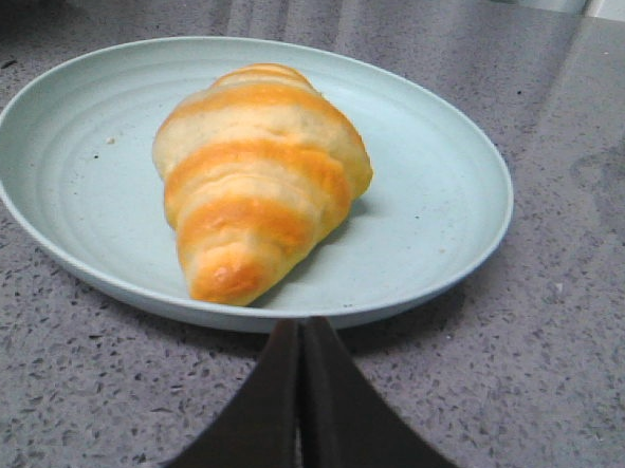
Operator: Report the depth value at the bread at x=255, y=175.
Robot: I'd estimate 16.8 centimeters.
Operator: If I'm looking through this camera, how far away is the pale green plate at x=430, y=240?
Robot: 21.2 centimeters or so.
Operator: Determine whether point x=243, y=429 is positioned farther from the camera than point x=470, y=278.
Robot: no
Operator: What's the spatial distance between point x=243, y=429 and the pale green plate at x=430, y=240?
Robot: That's roughly 15.2 centimeters.
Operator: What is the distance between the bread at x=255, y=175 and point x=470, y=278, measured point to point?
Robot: Just about 9.6 centimeters.
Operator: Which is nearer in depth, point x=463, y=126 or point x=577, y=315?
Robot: Point x=577, y=315 is closer.
